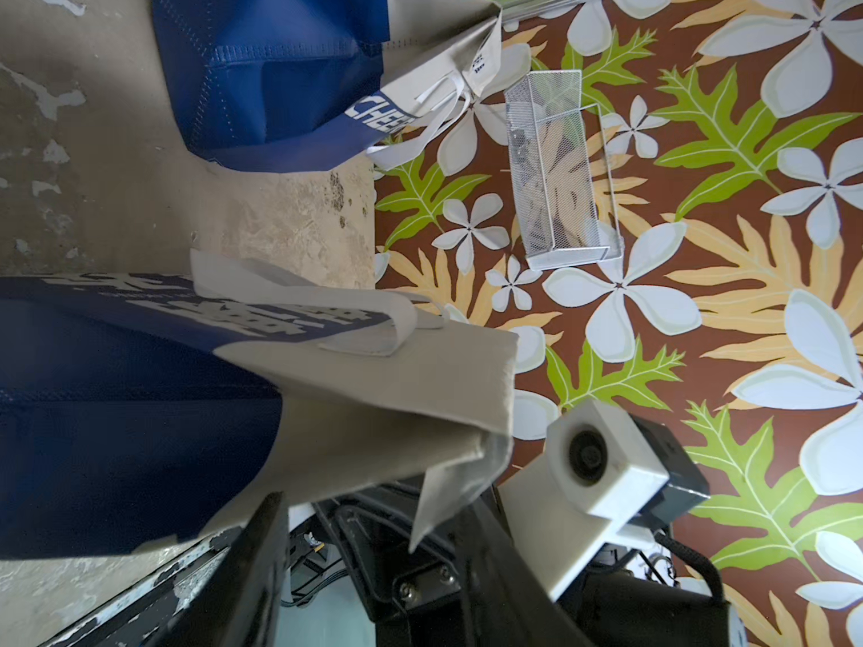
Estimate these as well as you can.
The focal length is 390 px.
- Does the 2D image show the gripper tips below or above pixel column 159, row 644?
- above
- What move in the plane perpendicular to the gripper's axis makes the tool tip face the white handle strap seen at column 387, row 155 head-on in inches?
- 0.4 inches to the right and 1.3 inches up
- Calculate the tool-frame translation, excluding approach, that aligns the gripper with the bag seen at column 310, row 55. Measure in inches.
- 2.0 inches to the left and 4.3 inches up
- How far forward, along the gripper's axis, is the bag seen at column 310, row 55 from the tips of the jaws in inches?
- ~11.1 inches
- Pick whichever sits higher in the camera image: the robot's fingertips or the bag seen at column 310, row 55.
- the bag seen at column 310, row 55
